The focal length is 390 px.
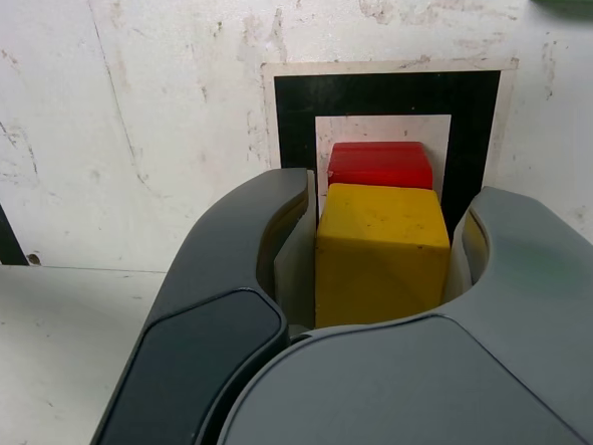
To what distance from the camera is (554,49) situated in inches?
6.04

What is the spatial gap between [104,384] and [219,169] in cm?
21.2

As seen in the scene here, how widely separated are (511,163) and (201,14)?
0.501 feet

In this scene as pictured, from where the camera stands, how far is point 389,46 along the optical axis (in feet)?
0.531

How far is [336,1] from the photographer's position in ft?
0.514

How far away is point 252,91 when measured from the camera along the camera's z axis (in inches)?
7.06

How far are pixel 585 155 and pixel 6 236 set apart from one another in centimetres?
31.9

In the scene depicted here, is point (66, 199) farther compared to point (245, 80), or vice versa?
point (66, 199)

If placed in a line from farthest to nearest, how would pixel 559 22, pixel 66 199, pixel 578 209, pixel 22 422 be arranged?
pixel 22 422 → pixel 66 199 → pixel 578 209 → pixel 559 22

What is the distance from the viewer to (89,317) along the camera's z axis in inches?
10.56

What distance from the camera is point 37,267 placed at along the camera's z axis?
252 mm

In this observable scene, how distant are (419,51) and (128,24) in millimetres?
127

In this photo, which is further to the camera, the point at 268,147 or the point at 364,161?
the point at 268,147

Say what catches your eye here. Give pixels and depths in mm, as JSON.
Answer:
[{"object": "red cube", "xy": [380, 164], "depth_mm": 155}]

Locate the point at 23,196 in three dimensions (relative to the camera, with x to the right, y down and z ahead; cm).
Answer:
(-15.8, -1.5, 22.6)

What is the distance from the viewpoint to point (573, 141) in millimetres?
169

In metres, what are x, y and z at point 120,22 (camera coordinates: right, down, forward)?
(-0.078, -0.088, 0.173)

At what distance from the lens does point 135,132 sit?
197mm
